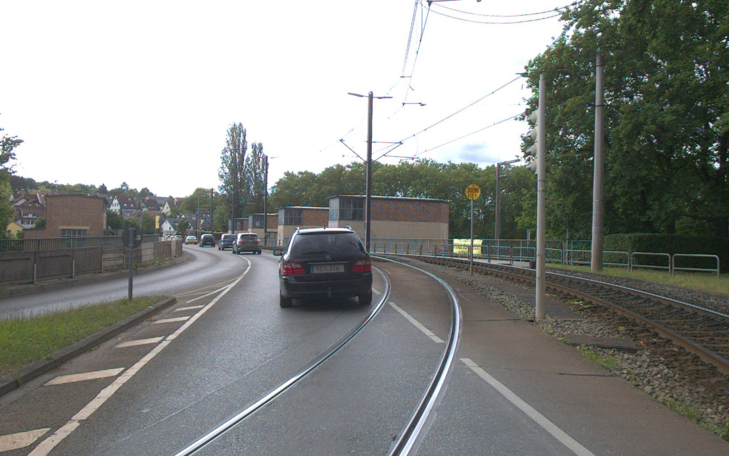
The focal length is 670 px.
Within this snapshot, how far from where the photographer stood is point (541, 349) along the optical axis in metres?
8.25

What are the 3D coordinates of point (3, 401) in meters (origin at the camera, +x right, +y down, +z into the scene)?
(-3.26, 1.49, 6.03)

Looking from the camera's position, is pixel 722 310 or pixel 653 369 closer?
pixel 653 369

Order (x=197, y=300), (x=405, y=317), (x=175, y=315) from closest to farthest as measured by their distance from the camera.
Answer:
1. (x=405, y=317)
2. (x=175, y=315)
3. (x=197, y=300)

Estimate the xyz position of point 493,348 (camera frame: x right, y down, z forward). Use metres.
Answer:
(1.64, 1.46, 8.51)

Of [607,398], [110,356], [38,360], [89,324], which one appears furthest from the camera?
[89,324]

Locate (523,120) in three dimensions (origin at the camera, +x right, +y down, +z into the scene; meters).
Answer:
(7.98, -5.17, 33.58)

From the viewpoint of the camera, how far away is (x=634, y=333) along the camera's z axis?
11.0m

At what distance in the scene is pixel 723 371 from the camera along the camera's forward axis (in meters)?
8.01

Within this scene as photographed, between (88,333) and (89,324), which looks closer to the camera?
(88,333)

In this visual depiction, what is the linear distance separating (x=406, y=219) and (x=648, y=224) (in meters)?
42.9

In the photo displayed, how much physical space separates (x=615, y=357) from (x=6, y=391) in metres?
6.73

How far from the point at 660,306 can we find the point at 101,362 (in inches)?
464

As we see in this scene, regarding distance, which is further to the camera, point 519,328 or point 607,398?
point 519,328

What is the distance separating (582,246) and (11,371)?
29.9 m

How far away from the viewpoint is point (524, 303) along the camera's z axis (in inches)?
587

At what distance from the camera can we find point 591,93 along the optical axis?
99.2 ft

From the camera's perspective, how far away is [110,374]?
24.2 feet

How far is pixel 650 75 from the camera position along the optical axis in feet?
97.5

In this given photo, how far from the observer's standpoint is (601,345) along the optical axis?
30.0ft

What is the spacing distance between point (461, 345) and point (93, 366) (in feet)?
15.1

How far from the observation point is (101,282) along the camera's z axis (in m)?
22.1

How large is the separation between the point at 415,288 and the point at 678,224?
2083 centimetres
